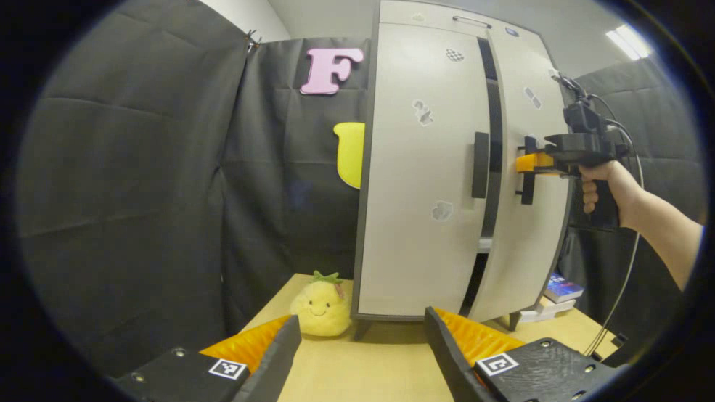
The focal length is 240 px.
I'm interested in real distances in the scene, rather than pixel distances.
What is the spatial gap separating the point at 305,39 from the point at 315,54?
177 millimetres

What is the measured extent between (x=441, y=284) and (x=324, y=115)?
2.917 feet

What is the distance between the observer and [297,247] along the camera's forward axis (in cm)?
103.6

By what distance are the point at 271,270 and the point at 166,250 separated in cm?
54.4

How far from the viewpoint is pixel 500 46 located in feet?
1.070

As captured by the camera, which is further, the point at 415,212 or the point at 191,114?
the point at 191,114

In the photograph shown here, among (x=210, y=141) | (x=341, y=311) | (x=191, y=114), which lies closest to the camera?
(x=341, y=311)

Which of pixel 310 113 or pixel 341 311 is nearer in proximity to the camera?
pixel 341 311

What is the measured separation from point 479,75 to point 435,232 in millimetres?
443

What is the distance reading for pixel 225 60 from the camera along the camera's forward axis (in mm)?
785

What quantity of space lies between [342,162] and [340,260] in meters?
0.501

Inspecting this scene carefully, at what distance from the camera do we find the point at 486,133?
1.317 ft

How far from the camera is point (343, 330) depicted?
1.869ft

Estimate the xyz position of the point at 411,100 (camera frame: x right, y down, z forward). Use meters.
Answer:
(0.117, -0.246, 0.448)

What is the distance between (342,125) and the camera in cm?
95.2

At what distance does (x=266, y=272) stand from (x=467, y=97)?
1148 millimetres

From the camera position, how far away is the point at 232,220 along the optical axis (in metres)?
0.984

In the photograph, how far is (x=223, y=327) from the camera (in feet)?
2.740

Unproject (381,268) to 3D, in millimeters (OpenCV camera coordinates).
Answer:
(54, 173, 499)

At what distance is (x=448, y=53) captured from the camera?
0.423m

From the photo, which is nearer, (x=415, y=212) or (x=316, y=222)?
(x=415, y=212)

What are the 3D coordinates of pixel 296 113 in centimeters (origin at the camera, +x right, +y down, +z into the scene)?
(-28.2, -45.9, 97.8)

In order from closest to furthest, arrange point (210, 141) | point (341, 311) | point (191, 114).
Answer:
point (341, 311) < point (191, 114) < point (210, 141)
